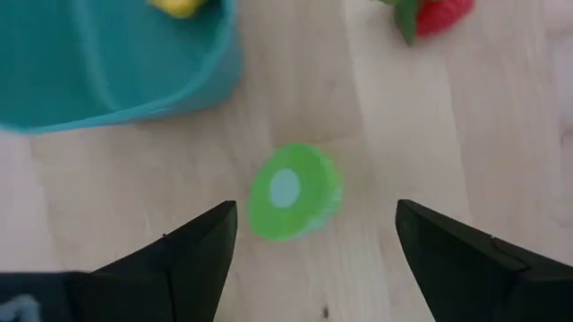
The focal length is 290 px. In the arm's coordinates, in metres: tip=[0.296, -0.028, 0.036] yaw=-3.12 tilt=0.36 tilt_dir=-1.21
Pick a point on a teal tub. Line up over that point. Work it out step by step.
Teal tub: pixel (108, 63)
Spot straight below the gripper: (319, 196)
Offset right in the image ≈ -0.113 m
Offset up in the image ≈ 0.071 m
Image right, in the arm's axes = (cos(yaw), sin(yaw)) = (cos(-3.12), sin(-3.12)) = (-1.000, -0.022)
Image up, in the arm's axes = (-sin(yaw), cos(yaw)) = (0.022, -1.000)
Move = offset right · image right + offset up · image up = -0.113 · (-1.000, -0.022) + 0.071 · (0.022, -1.000) = (0.115, -0.069) m
New position = tip + move = (0.296, -0.028) + (0.115, -0.069) = (0.411, -0.097) m
Distance to move = √(0.115² + (-0.069)²) = 0.134 m
Lined up to begin with (within 0.02 m)? 0.134 ≥ 0.02, so no
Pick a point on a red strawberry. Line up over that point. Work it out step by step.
Red strawberry: pixel (440, 13)
Spot straight below the gripper: (319, 196)
Offset right in the image ≈ 0.051 m
Offset up in the image ≈ 0.082 m
Image right, in the arm's axes = (cos(yaw), sin(yaw)) = (cos(-3.12), sin(-3.12)) = (-1.000, -0.022)
Image up, in the arm's axes = (-sin(yaw), cos(yaw)) = (0.022, -1.000)
Move = offset right · image right + offset up · image up = 0.051 · (-1.000, -0.022) + 0.082 · (0.022, -1.000) = (-0.049, -0.083) m
New position = tip + move = (0.296, -0.028) + (-0.049, -0.083) = (0.247, -0.111) m
Distance to move = √((-0.049)² + (-0.083)²) = 0.096 m
Lined up to begin with (within 0.02 m)? 0.096 ≥ 0.02, so no
